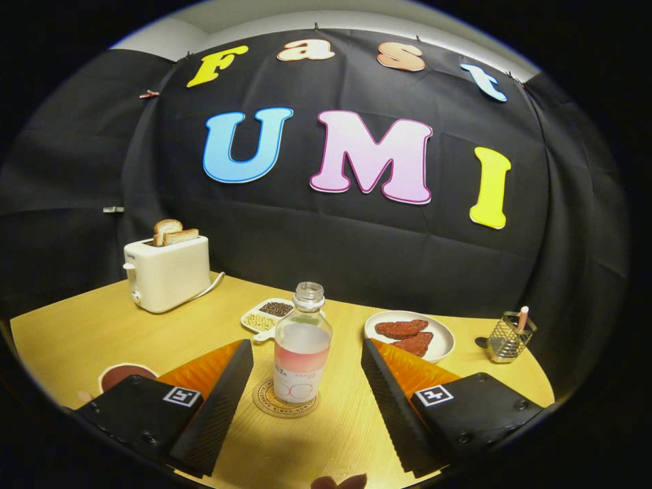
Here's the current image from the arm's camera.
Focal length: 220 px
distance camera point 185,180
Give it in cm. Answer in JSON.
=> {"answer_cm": 67.8}
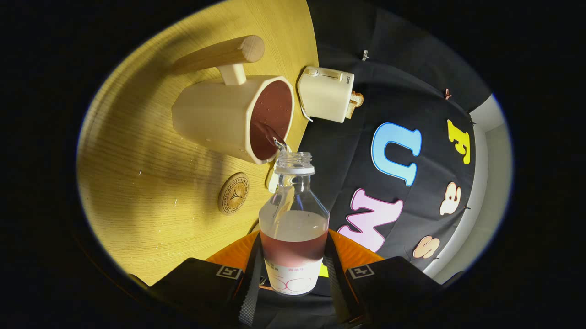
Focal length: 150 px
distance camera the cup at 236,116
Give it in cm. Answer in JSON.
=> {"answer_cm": 8.7}
